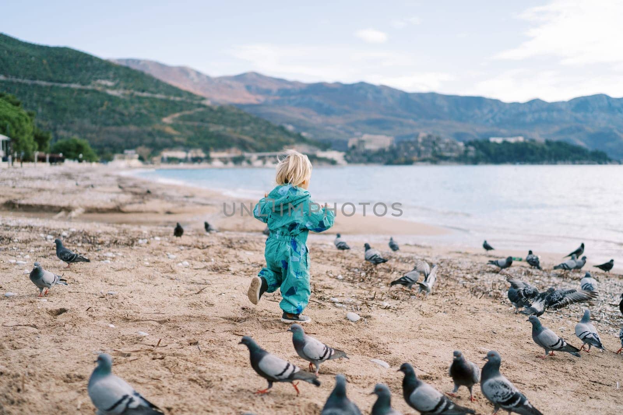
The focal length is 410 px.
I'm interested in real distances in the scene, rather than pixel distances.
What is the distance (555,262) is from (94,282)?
11.2 metres

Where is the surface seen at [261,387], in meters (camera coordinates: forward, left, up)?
(3.26, 0.39, -1.41)

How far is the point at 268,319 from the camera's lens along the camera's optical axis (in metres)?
4.77

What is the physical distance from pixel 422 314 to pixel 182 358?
11.0ft

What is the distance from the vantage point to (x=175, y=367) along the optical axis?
11.0ft

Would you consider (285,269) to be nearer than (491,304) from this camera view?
Yes

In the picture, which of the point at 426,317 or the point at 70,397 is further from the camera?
the point at 426,317

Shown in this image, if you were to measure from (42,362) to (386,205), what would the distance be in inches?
964

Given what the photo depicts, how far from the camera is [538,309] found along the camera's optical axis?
587 cm

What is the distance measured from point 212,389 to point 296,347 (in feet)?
2.60

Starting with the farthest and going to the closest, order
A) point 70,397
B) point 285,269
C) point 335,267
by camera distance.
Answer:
point 335,267 → point 285,269 → point 70,397

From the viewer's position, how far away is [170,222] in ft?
49.2

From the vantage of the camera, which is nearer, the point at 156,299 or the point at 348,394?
the point at 348,394

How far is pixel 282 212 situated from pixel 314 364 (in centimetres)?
168

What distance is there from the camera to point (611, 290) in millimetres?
8258

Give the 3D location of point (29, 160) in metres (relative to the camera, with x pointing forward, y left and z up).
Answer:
(53.38, 36.39, 6.09)

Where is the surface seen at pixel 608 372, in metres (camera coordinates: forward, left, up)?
(4.38, -3.14, -1.74)

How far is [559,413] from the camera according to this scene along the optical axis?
3332mm

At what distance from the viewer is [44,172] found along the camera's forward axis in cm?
3681

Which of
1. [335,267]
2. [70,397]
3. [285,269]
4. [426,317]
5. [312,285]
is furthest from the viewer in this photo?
[335,267]

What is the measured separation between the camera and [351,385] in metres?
3.40

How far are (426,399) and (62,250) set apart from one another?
18.5 feet

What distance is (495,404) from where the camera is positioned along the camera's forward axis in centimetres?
334
